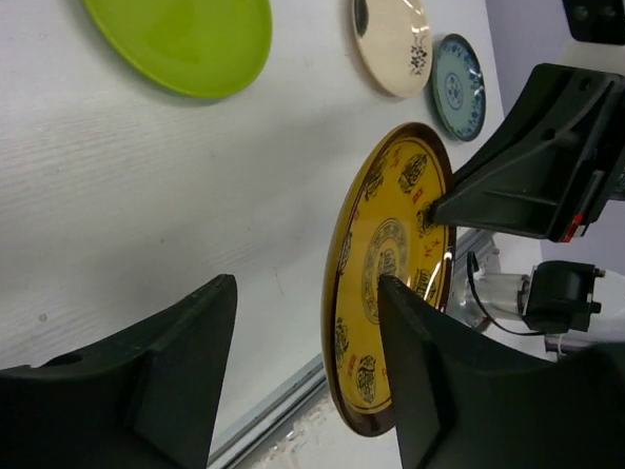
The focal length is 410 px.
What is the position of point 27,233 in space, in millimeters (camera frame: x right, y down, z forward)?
(-165, -1, 241)

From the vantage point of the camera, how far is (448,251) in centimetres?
25.4

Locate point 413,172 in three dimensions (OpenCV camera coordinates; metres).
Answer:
(0.053, -0.032, 0.214)

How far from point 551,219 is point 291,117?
23.3 centimetres

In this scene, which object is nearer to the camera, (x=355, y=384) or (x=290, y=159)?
(x=355, y=384)

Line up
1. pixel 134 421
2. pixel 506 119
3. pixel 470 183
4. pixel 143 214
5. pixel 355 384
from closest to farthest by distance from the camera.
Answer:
pixel 134 421, pixel 355 384, pixel 470 183, pixel 506 119, pixel 143 214

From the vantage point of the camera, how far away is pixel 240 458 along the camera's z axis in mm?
339

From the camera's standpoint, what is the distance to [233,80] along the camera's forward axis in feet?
1.07

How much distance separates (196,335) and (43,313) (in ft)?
0.64

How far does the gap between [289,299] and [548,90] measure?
0.26 m

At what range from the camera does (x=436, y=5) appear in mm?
565

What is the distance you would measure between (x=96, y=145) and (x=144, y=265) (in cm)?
8.4

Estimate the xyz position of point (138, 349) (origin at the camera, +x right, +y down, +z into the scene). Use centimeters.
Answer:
(-3.4, 2.3, 8.2)

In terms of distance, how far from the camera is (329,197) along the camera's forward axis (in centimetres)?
41.4

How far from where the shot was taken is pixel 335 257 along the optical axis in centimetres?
14.7

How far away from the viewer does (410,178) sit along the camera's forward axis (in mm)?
214

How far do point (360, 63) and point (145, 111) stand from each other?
0.26 metres

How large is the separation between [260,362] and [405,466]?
0.27 meters

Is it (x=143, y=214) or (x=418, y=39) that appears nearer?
(x=143, y=214)

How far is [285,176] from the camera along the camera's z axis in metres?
0.37

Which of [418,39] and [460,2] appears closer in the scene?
[418,39]

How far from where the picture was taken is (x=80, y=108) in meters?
0.26

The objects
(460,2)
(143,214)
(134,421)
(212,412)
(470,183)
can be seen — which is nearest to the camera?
(134,421)
